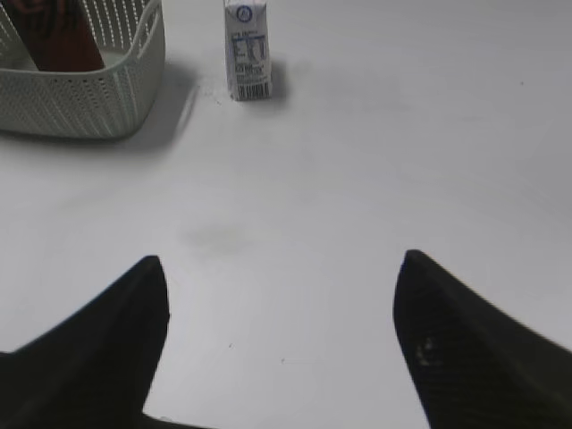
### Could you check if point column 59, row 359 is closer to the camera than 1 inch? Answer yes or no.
no

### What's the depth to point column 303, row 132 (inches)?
17.2 inches

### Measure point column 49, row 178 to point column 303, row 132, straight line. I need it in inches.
9.4 inches

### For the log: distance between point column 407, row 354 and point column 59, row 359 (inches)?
3.2 inches

